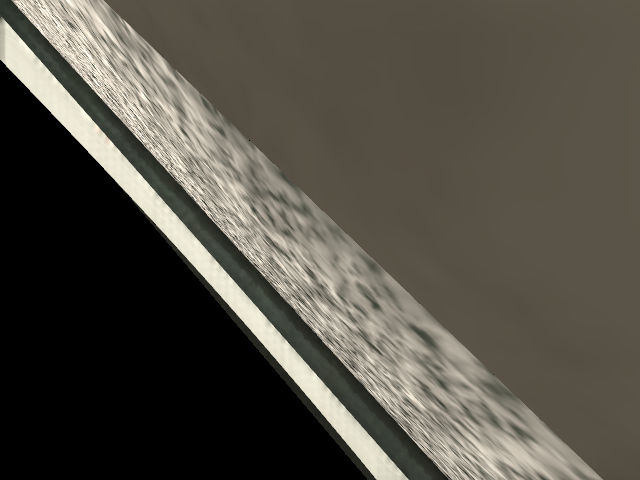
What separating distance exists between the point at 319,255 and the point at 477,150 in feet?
0.939

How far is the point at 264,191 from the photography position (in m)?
0.388

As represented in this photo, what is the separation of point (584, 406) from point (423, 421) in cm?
55.1

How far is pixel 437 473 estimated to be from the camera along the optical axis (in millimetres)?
1059

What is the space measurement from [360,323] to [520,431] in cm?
23.6

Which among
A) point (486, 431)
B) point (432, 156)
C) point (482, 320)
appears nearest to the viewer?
point (432, 156)

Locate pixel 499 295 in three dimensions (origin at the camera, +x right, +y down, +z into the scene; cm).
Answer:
(9.8, 3.0, 16.7)

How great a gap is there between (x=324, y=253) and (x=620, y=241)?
0.285 metres

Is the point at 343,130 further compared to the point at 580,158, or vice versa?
the point at 343,130

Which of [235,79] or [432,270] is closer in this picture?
[432,270]

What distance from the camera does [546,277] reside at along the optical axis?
134 mm

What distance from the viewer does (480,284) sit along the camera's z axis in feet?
0.569

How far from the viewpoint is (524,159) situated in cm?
10.6

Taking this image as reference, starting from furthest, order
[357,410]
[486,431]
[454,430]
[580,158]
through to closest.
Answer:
[357,410] → [454,430] → [486,431] → [580,158]

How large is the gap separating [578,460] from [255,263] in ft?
3.371

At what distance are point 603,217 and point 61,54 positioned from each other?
2294mm

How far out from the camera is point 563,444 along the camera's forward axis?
0.228m

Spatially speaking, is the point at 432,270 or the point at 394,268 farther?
the point at 394,268

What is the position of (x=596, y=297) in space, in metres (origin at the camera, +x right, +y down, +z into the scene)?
(0.109, 0.023, 0.121)

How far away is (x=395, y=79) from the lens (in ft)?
0.409

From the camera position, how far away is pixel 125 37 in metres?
0.401

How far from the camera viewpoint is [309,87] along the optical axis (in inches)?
6.77

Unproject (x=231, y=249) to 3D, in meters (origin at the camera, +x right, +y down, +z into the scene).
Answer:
(-0.376, 0.040, 1.306)
